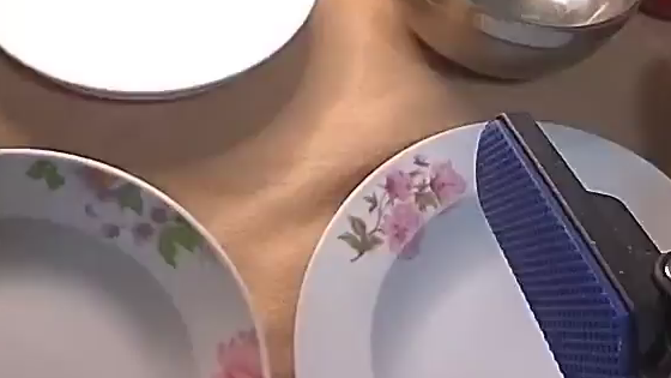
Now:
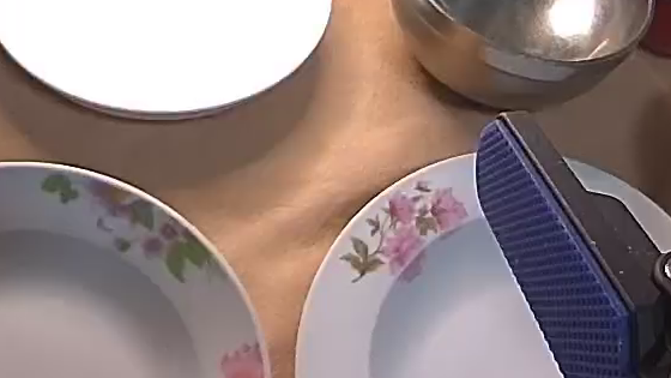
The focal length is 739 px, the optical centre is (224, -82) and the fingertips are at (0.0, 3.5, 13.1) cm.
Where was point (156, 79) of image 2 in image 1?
[142, 57]
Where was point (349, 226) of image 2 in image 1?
[345, 204]
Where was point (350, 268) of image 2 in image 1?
[348, 248]
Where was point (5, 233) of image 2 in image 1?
out of view
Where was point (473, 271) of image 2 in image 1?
[473, 250]
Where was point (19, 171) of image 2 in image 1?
[4, 158]
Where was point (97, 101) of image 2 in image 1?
[83, 83]
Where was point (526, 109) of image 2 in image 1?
[525, 79]
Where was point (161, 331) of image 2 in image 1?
[155, 320]
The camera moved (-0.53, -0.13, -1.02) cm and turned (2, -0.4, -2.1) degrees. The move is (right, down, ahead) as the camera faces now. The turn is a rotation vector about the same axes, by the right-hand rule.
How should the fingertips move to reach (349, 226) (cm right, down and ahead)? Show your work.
Match in image 1: (345, 204)
Lens distortion: too large to triangulate
Estimated depth ~ 27.7 cm
Right of the camera ~ 5.0 cm
Down from the camera ~ 12.4 cm
Offset = (right, down, depth) - fingertips = (5.0, 12.4, 27.7) - (0.0, 3.5, 13.1) = (5.0, 8.9, 14.6) cm
Between the fingers? no
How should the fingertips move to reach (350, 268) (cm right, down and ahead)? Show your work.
Match in image 1: (348, 248)
Lens distortion: too large to triangulate
Estimated depth ~ 26.5 cm
Right of the camera ~ 5.0 cm
Down from the camera ~ 13.8 cm
Offset = (right, down, depth) - fingertips = (5.0, 13.8, 26.5) - (0.0, 3.5, 13.1) = (5.0, 10.3, 13.4) cm
Between the fingers? no
